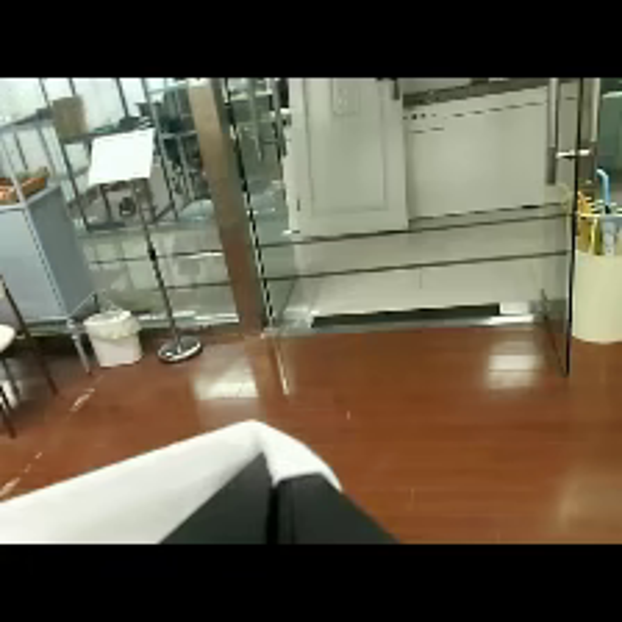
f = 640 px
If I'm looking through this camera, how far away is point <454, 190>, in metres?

2.314 metres

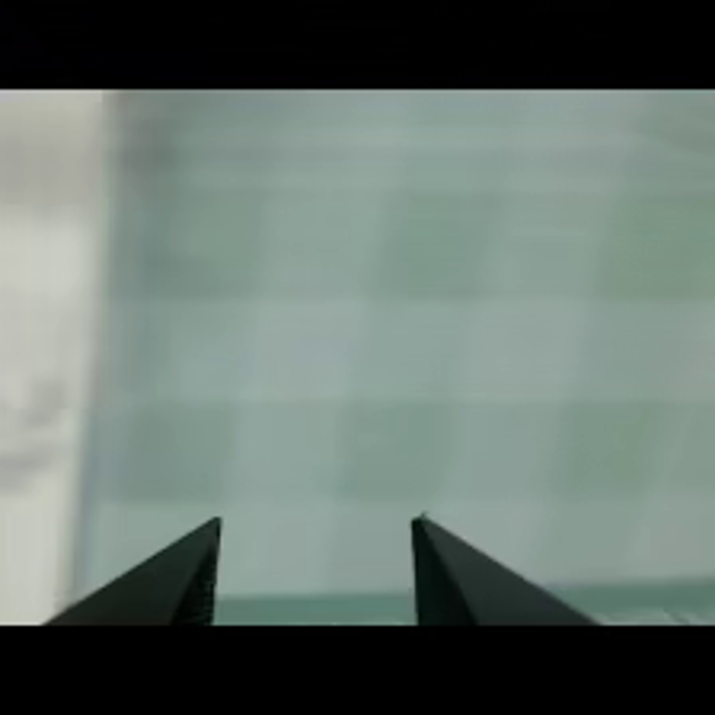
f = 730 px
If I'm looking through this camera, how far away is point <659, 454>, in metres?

0.277 metres

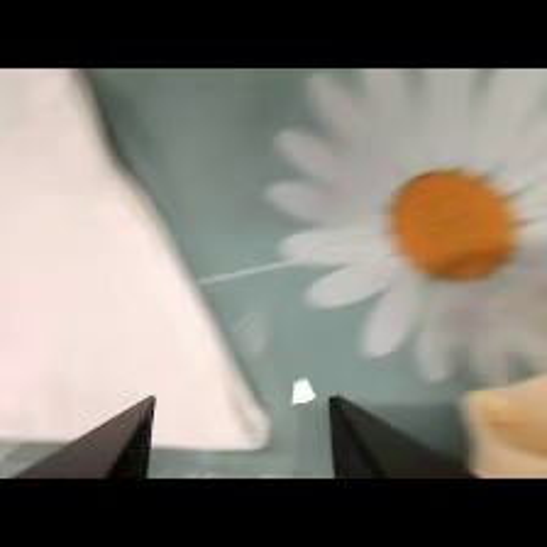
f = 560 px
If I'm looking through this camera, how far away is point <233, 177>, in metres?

0.199 metres

